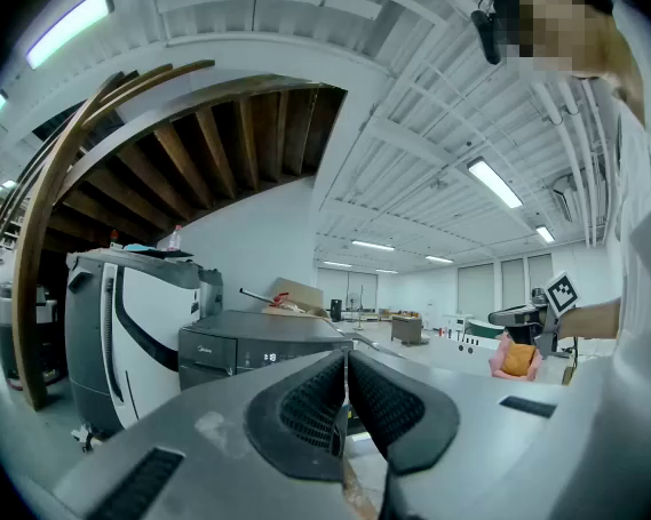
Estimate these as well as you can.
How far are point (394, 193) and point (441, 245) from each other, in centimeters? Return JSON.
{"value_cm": 251}

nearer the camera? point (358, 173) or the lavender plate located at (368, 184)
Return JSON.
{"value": null}

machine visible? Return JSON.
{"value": true}

